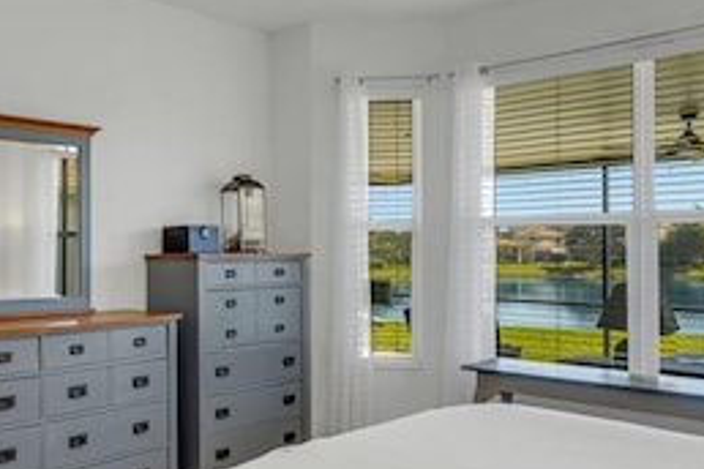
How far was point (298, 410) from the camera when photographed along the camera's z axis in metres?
4.32

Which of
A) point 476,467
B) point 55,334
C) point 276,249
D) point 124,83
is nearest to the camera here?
point 476,467

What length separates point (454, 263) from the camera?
4.39 m

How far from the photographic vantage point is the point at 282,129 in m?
4.69

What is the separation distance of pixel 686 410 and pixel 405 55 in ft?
7.91

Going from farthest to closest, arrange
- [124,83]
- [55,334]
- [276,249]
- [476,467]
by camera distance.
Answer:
[276,249] → [124,83] → [55,334] → [476,467]

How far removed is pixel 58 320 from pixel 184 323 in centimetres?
73

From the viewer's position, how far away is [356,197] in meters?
4.52

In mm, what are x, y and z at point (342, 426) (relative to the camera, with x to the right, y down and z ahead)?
(-98, 1142, 4425)

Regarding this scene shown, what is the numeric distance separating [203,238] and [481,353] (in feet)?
5.48

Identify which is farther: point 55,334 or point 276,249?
point 276,249

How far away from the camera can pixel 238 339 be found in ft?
12.9

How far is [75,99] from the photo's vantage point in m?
3.59

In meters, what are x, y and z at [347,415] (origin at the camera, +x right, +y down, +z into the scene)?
(-0.07, 1.07, 4.41)

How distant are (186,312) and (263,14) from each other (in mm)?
1845

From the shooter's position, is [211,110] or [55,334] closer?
[55,334]

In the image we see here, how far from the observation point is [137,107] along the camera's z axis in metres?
3.92

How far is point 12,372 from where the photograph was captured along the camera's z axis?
9.10ft

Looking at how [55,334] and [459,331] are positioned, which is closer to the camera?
[55,334]

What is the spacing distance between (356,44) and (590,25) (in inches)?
49.2

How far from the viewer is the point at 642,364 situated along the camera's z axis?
13.3ft

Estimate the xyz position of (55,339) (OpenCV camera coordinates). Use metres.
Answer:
(-1.27, 0.45, 2.95)

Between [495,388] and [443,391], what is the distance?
53cm
